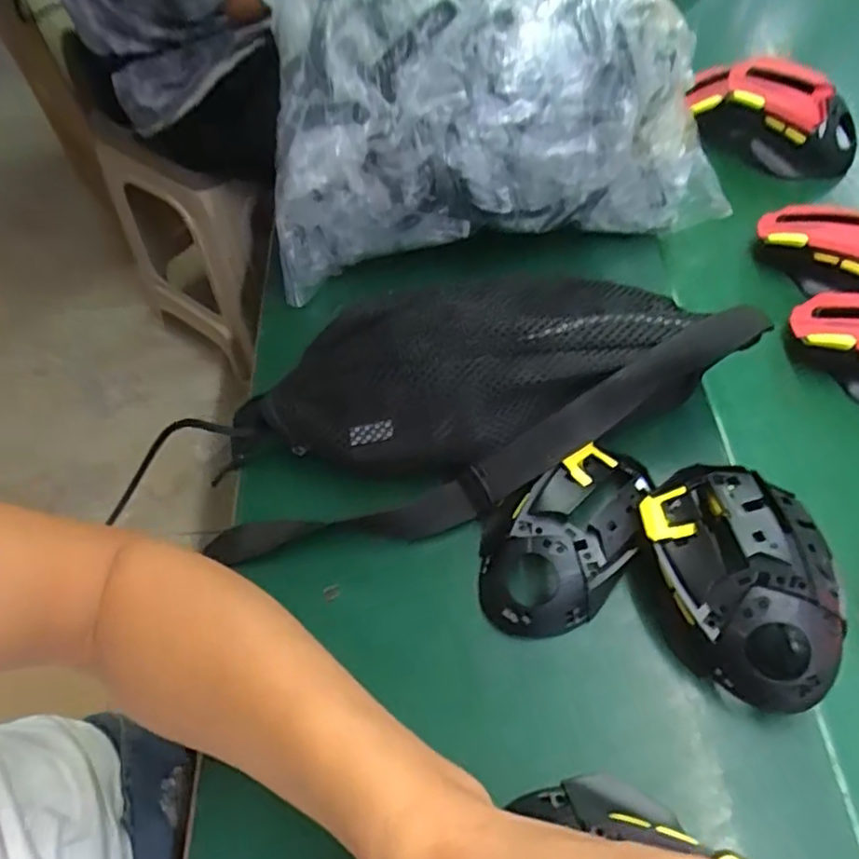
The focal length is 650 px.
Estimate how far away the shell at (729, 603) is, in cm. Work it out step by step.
Edge pixels: (699, 464), (803, 712)
Physical size ≈ 13.4 cm
Size in the image = √((803 − 699)² + (712 − 464)²) = 269 px
Depth = focal length × physical size / size in the image = 650 × 13.4 / 269 = 32.4 cm
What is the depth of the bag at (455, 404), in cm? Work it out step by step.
Edge pixels: (237, 415), (758, 340)
Physical size ≈ 30.1 cm
Size in the image = √((758 − 237)² + (415 − 340)²) = 526 px
Depth = focal length × physical size / size in the image = 650 × 30.1 / 526 = 37.2 cm
